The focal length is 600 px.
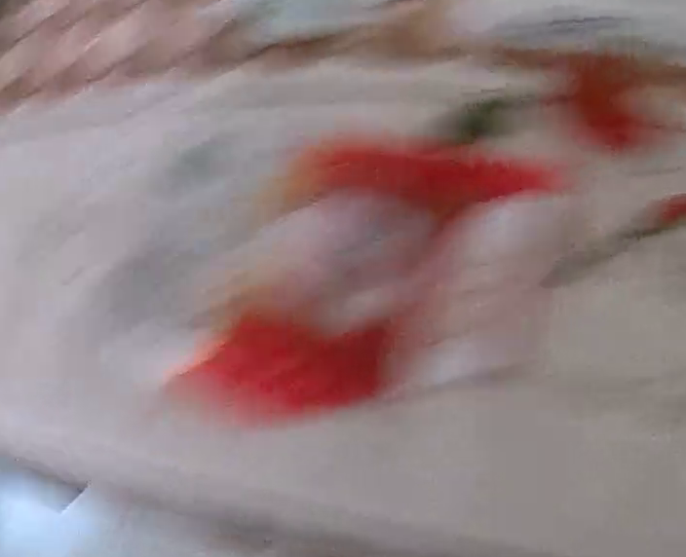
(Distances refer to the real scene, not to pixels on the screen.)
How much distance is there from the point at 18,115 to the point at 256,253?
0.836 ft

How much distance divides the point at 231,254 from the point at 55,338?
0.356 ft

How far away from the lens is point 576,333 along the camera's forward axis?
0.791ft

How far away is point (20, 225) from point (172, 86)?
0.13 metres

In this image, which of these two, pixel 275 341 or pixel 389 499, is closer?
pixel 389 499

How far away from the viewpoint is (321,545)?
0.763 feet

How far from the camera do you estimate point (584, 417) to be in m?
0.23

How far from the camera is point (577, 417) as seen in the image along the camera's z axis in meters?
0.23

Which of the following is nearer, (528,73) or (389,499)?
(389,499)

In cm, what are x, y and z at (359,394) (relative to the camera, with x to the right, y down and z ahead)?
(0.7, 4.8, 24.8)

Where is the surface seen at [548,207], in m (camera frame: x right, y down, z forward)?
(0.095, -0.036, 0.269)

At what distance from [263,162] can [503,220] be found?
0.416ft

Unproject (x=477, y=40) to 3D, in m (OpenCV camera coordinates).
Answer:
(0.079, -0.142, 0.326)

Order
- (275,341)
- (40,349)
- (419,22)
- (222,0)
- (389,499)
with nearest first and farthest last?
(389,499) < (275,341) < (40,349) < (419,22) < (222,0)

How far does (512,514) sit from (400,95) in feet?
0.71

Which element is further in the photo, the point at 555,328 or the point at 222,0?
the point at 222,0

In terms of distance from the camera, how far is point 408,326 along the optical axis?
256 millimetres

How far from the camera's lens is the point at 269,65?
1.148ft

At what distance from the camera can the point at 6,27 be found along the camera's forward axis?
18.55 inches

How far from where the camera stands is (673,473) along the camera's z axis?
0.21 meters

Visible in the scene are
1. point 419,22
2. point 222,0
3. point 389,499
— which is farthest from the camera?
point 222,0

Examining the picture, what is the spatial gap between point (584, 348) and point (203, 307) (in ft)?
0.57

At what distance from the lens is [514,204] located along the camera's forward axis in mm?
273
